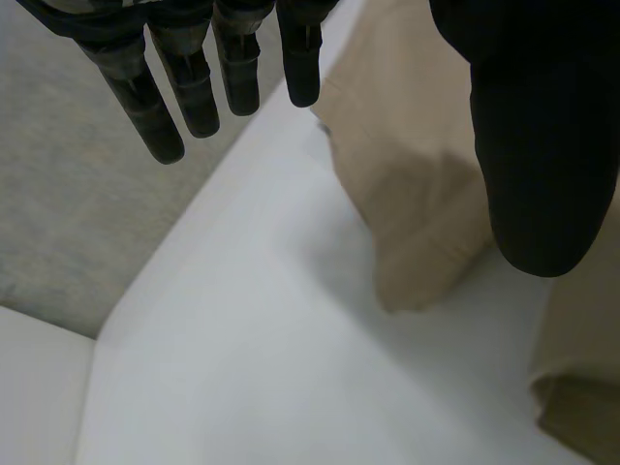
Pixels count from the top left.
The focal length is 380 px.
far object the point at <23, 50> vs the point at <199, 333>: The point at <23, 50>.
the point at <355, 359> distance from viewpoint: 0.19 meters.
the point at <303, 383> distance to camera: 0.21 meters.
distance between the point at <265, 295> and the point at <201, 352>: 0.08 meters.
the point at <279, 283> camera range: 0.28 meters.
